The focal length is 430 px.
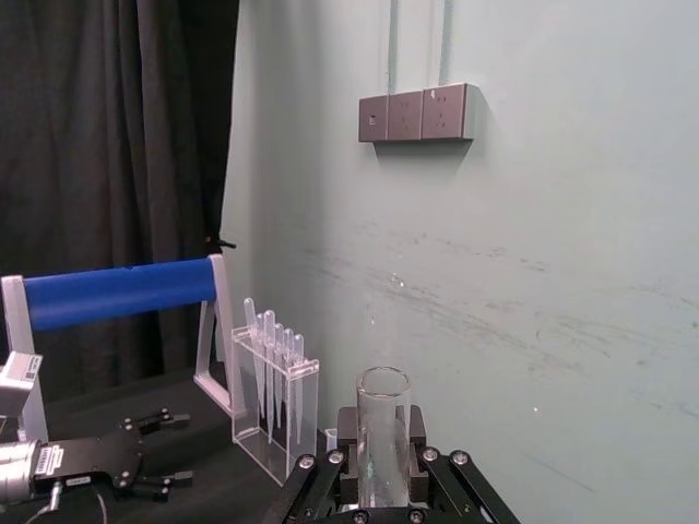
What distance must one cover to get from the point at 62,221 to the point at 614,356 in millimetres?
1245

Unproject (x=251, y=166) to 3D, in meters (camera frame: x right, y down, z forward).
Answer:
(-0.325, -0.326, 1.369)

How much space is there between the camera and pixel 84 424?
706 millimetres

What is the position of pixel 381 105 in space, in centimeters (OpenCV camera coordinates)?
(5.4, -31.9, 83.8)

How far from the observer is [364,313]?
3.323 ft

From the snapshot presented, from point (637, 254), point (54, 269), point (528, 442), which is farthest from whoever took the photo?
point (54, 269)

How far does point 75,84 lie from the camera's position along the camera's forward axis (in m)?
1.032

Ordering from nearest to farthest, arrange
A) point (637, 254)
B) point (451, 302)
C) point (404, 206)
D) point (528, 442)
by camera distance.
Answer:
point (637, 254), point (528, 442), point (451, 302), point (404, 206)

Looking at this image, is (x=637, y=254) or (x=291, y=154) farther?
(x=291, y=154)

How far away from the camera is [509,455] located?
2.450 feet

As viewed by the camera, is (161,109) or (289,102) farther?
(289,102)

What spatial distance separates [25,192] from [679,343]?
1.355m

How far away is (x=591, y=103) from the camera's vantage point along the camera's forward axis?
22.99 inches

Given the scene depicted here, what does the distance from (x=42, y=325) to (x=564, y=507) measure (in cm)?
81.6

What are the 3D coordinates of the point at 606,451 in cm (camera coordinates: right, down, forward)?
(36.8, 26.6, 61.9)

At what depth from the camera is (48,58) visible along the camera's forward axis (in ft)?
3.338

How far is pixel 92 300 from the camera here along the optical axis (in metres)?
0.601

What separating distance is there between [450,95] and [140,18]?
2.261ft

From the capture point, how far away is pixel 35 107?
102.6 cm

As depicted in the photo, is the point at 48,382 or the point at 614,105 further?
the point at 48,382

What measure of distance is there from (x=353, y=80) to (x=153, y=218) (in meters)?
0.540

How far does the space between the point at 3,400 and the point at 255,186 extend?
1074 millimetres

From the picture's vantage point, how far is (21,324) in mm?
542
